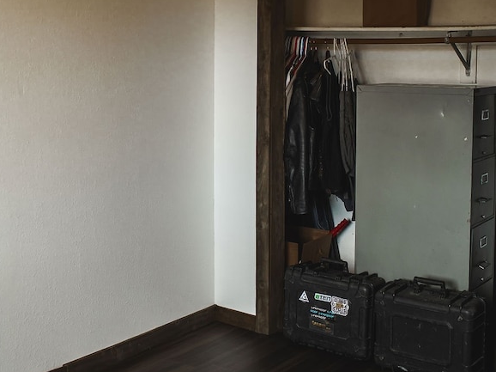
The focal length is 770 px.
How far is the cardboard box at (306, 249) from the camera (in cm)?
468.0
